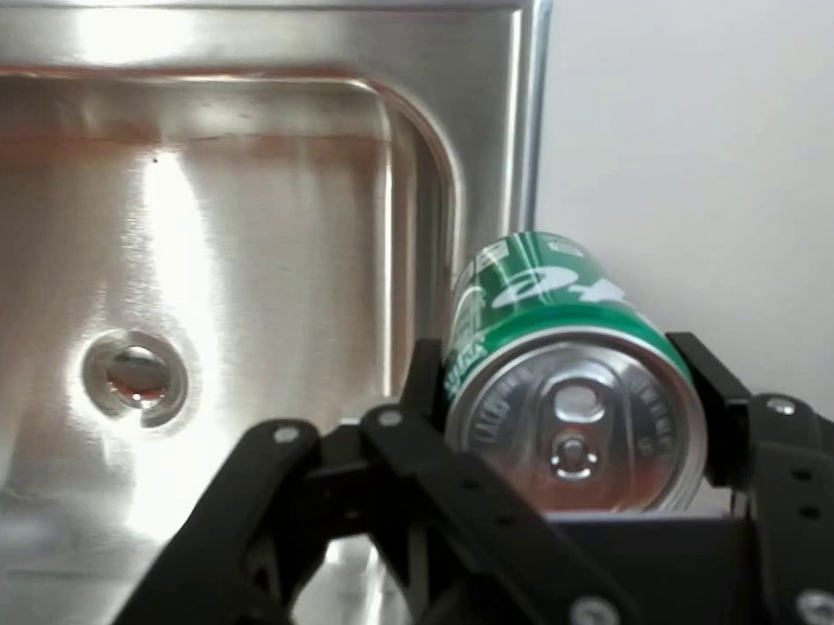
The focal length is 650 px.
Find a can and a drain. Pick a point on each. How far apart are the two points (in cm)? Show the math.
Can: pixel (574, 408), depth ≈ 14.1 cm
Drain: pixel (133, 364), depth ≈ 39.7 cm
Difference across the image ≈ 21.6 cm
Depth difference = 39.7 - 14.1 = 25.6 cm
Distance = sqrt(difference across the image^2 + depth difference^2) = sqrt(21.6^2 + 25.6^2) = 33.5 cm
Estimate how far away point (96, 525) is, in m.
0.423
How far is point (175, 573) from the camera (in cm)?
8.5
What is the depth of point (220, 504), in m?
0.099
